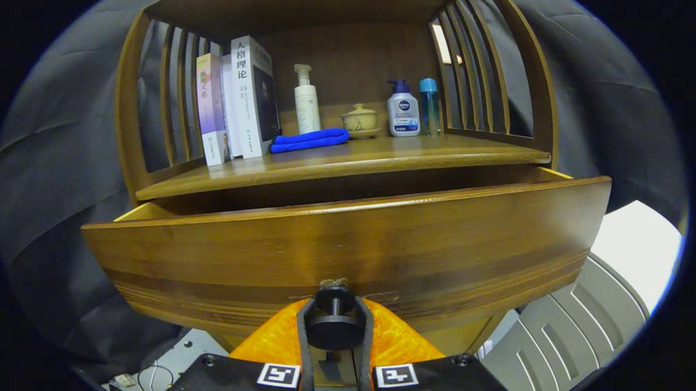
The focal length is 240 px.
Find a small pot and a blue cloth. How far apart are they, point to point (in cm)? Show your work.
Small pot: pixel (359, 120), depth ~ 42.2 cm
Blue cloth: pixel (333, 136), depth ~ 37.9 cm
Offset in the image plane ~ 7.3 cm
Depth offset = 42.2 - 37.9 = 4.3 cm
Straight-line distance = sqrt(offset in the image plane**2 + depth offset**2) = sqrt(7.3**2 + 4.3**2) = 8.5 cm
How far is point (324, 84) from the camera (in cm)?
47.7
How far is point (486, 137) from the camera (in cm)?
33.8
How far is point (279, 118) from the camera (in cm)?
49.4
